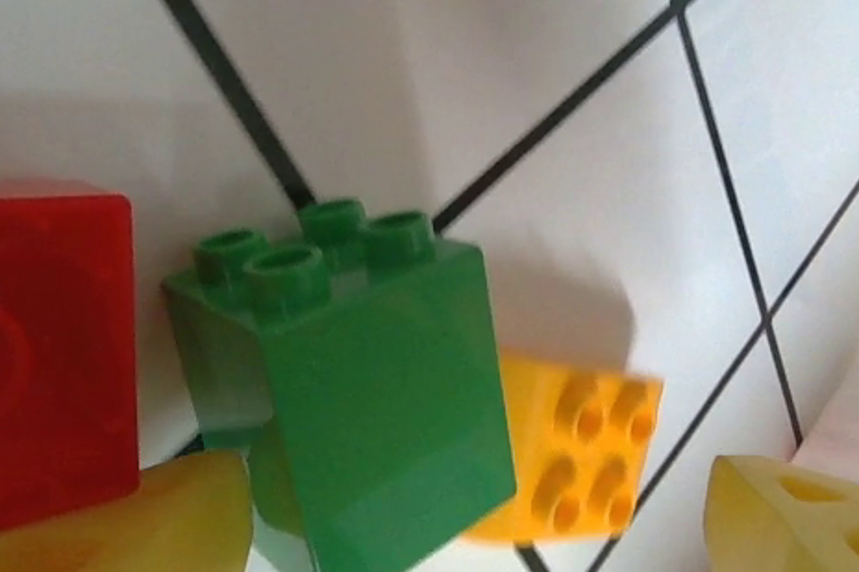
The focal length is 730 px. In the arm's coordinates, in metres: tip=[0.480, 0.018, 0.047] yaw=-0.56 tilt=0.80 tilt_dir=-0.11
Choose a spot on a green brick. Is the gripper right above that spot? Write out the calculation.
Green brick: pixel (363, 421)
Going straight down, the gripper lands at: (450, 474)
Gap right in the picture: about -0.013 m
Gap up in the picture: about 0.011 m
Picture right, in the arm's axes = (cos(yaw), sin(yaw)) = (cos(-0.56), sin(-0.56)) = (0.847, -0.531)
Picture up, in the arm's axes = (-sin(yaw), cos(yaw)) = (0.531, 0.847)
Move = gap right * picture right + gap up * picture up = -0.013 * (0.847, -0.531) + 0.011 * (0.531, 0.847) = (-0.005, 0.016) m
Goal = tip + move = (0.480, 0.018) + (-0.005, 0.016) = (0.475, 0.034) m
Length of the move = sqrt((-0.005)^2 + 0.016^2) = 0.017 m
Lined up (within 0.02 m)? 0.017 < 0.02, so yes
